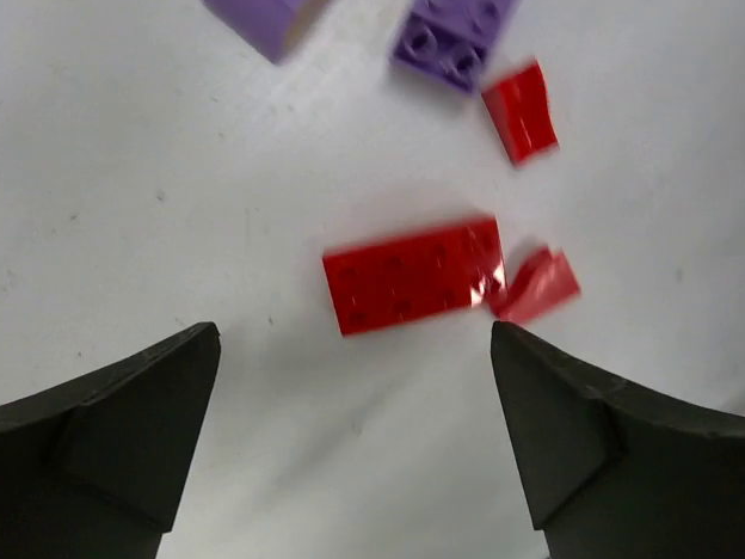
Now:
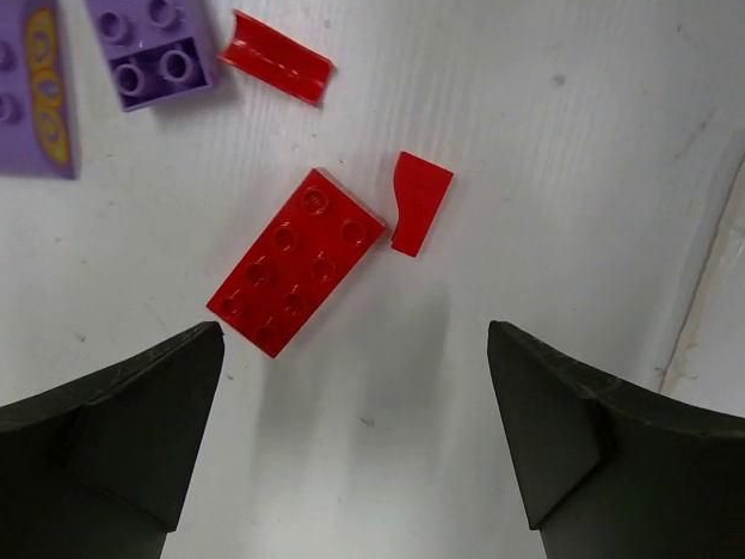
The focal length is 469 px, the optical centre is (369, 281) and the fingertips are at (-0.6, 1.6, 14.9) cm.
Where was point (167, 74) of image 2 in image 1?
[450, 61]
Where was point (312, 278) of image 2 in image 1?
[432, 298]
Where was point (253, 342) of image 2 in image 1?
[342, 316]
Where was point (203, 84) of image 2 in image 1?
[464, 88]
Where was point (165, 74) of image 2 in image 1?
[447, 59]
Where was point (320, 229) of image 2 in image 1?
[465, 265]
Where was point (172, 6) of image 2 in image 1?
[495, 19]
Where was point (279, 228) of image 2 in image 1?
[438, 243]
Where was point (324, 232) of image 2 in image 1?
[465, 267]
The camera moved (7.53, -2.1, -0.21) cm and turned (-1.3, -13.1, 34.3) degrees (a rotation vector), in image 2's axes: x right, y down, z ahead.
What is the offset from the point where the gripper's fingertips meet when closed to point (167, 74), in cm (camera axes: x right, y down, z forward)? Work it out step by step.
Same point in image 1: (450, 61)
Lens distortion: small
With the camera's turn undone = (450, 61) rotated by (1.3, 13.1, -34.3) degrees = (409, 1)
Disparity in x = 409 - 167 = 242 px
Pixels from centre = 409 - 369 = 40 px
Depth = (focal length × move right - pixels from centre × move ahead) / disparity = (469 × 7.53 - 40 × (-0.21)) / 242 = (3531.57 - (-8.4)) / 242 = 3539.97 / 242 = 14.6 cm
Right of the camera = (x - centre x) × depth / focal length = (167 - 369) × 14.6 / 469 = -6.3 cm
Down from the camera = (y - centre y) × depth / focal length = (74 - 281) × 14.6 / 469 = -6.4 cm
From the fingertips = (right, down, depth) - fingertips = (-6.3, -6.4, 14.6) - (-0.6, 1.6, 14.9) = (-5.7, -8.0, -0.3) cm
Between the fingers? no
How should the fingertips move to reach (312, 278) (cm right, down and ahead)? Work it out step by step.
Same point in image 1: (432, 298)
Lens distortion: small
With the camera's turn undone = (432, 298) rotated by (1.3, 13.1, -34.3) degrees = (535, 215)
Disparity in x = 535 - 312 = 223 px
Pixels from centre = 535 - 369 = 166 px
Depth = (focal length × move right - pixels from centre × move ahead) / disparity = (469 × 7.53 - 166 × (-0.21)) / 223 = (3531.57 - (-34.86)) / 223 = 3566.43 / 223 = 16.0 cm
Right of the camera = (x - centre x) × depth / focal length = (312 - 369) × 16.0 / 469 = -1.9 cm
Down from the camera = (y - centre y) × depth / focal length = (278 - 281) × 16.0 / 469 = -0.1 cm
From the fingertips = (right, down, depth) - fingertips = (-1.9, -0.1, 16.0) - (-0.6, 1.6, 14.9) = (-1.3, -1.7, 1.1) cm
Between the fingers? no
